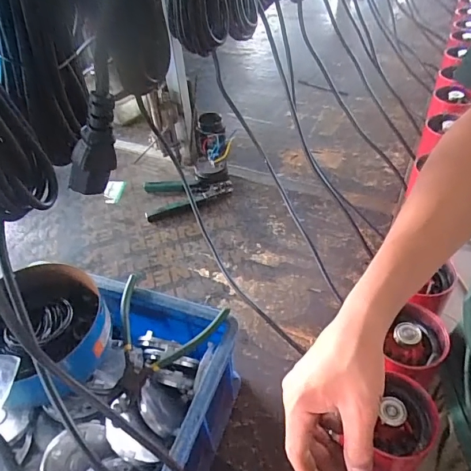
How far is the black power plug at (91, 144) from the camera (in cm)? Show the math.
Edges: (95, 91), (83, 195)
Real size across the view ≈ 6.3 cm
Apparent size = √((95 - 83)² + (195 - 91)²) = 105 px
Focal length ≈ 410 px
Distance from the camera = focal length × real size / apparent size = 410 × 6.3 / 105 = 24.6 cm
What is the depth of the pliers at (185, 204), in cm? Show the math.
Edges: (145, 216), (232, 185)
Real size across the view ≈ 19.4 cm
Apparent size = √((232 - 145)² + (216 - 185)²) = 92 px
Distance from the camera = focal length × real size / apparent size = 410 × 19.4 / 92 = 86.5 cm
